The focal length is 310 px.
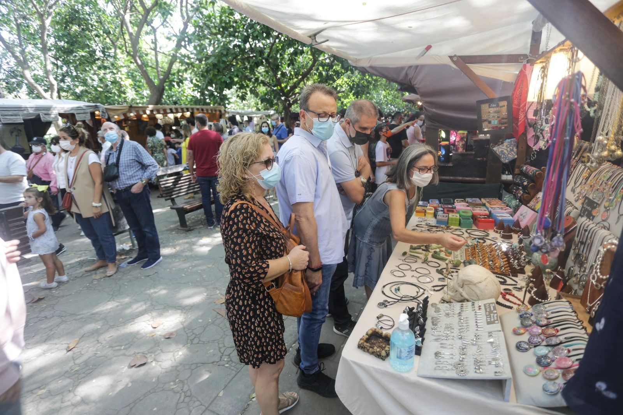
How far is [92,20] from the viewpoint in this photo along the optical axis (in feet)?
42.6

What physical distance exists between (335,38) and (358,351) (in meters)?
2.74

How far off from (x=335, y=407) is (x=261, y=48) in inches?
313

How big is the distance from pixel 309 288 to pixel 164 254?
3690mm

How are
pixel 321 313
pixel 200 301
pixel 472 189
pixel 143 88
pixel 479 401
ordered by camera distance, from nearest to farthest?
pixel 479 401, pixel 321 313, pixel 200 301, pixel 472 189, pixel 143 88

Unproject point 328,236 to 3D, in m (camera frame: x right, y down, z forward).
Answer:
(0.12, 0.20, 2.13)

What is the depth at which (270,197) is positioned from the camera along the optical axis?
26.1 ft

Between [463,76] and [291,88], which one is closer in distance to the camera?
[463,76]

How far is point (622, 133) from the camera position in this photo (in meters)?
1.72

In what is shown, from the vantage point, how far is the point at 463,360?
49.8 inches

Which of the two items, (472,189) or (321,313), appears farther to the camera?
(472,189)

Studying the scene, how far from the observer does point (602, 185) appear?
184 cm

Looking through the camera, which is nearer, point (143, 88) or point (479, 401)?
point (479, 401)

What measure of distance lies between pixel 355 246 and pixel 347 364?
141 cm

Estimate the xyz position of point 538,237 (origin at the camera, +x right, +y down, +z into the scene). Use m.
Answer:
(0.75, 0.10, 1.04)

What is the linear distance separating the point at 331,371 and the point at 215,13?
36.5 feet

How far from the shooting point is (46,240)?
3875mm

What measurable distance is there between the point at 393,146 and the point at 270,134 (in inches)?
186

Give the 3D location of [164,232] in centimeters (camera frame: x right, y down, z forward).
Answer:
(-282, 47, 602)

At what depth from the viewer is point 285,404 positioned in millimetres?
2178

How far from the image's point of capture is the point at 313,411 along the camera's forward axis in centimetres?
219

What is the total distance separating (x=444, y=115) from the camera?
4.52 meters

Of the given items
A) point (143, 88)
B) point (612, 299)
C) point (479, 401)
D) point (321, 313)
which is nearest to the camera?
point (612, 299)
